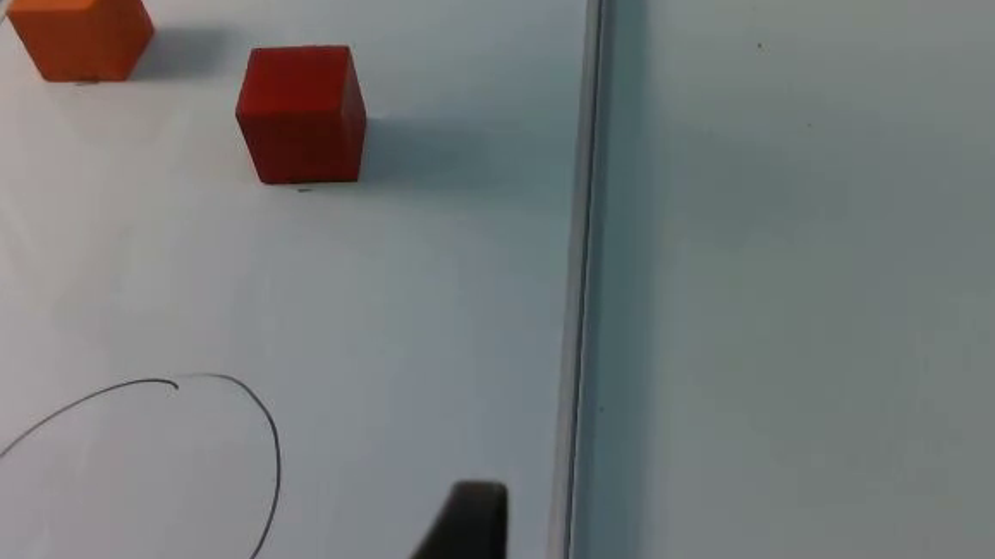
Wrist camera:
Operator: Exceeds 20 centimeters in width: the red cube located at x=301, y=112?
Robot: no
